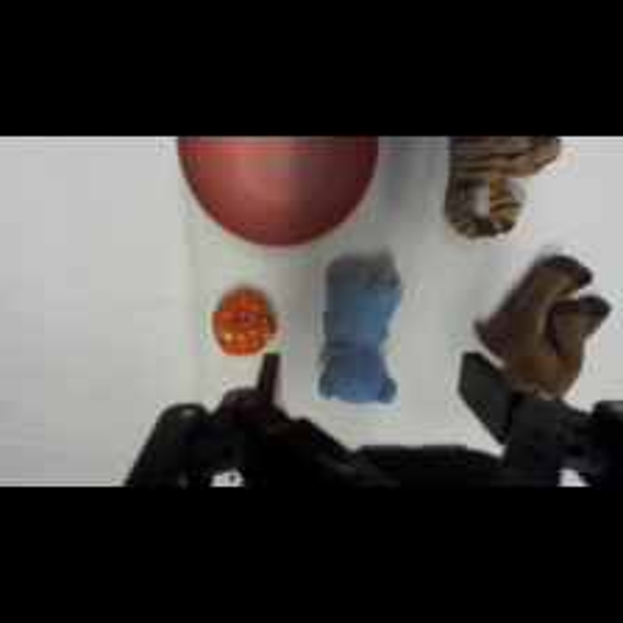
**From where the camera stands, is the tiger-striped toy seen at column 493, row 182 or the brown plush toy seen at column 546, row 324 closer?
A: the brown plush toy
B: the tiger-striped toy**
B: the tiger-striped toy

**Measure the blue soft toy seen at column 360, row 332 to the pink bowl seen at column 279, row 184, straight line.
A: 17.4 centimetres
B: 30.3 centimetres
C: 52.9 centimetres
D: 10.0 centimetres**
A: 17.4 centimetres

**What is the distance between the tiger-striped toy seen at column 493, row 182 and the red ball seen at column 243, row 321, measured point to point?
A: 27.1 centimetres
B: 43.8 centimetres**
A: 27.1 centimetres

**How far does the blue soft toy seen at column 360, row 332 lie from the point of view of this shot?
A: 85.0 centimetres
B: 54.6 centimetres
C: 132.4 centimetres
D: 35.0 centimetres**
D: 35.0 centimetres

